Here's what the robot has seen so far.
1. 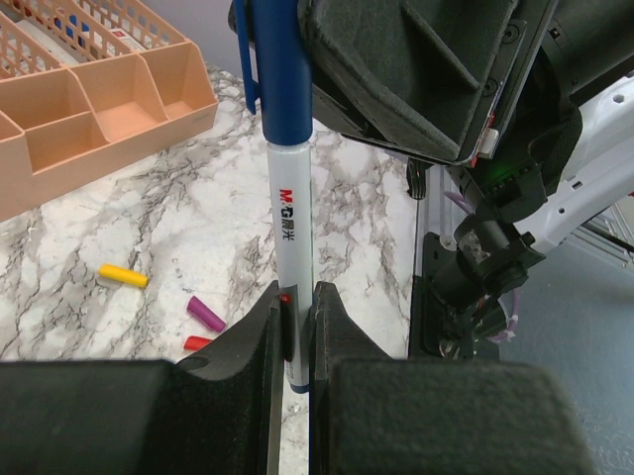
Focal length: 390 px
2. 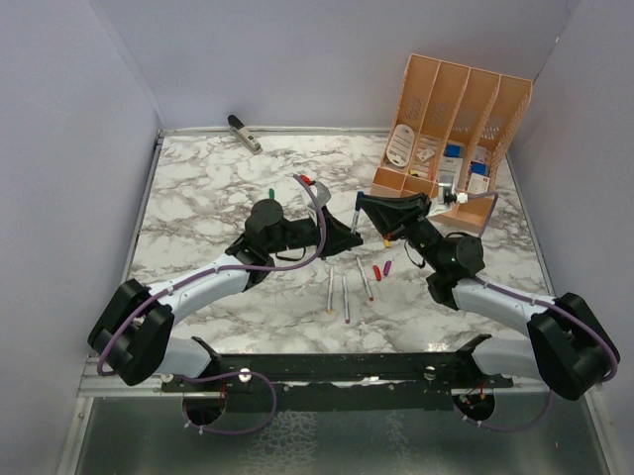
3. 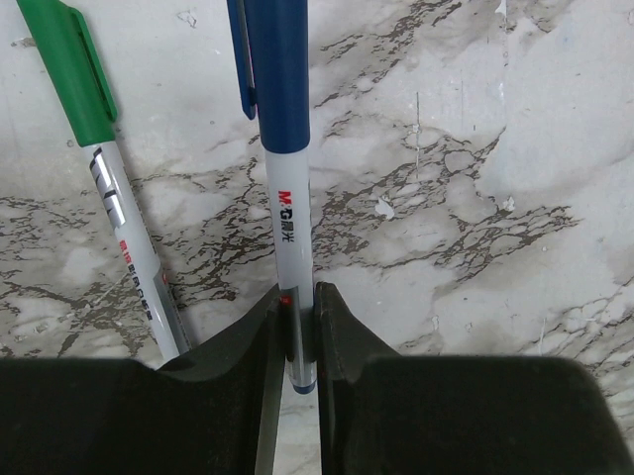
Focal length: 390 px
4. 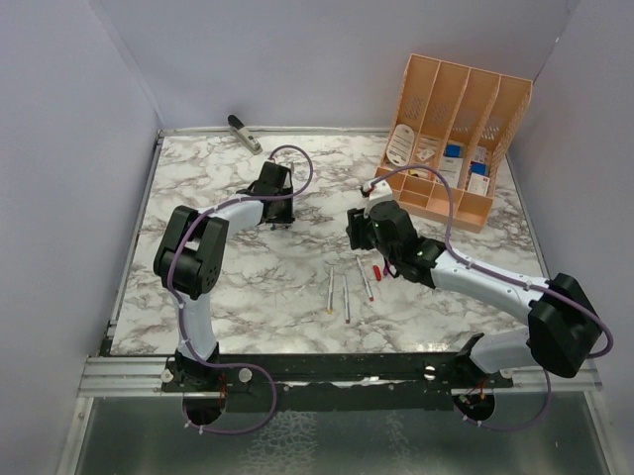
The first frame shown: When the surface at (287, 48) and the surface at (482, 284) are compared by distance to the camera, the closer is the surface at (287, 48).
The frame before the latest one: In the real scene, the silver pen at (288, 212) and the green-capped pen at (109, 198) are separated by 0.066 m, point to point.
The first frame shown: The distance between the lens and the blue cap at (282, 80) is 0.076 m.
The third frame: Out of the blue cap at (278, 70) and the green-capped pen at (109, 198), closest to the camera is the blue cap.
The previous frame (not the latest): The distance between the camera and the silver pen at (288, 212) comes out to 0.095 m.
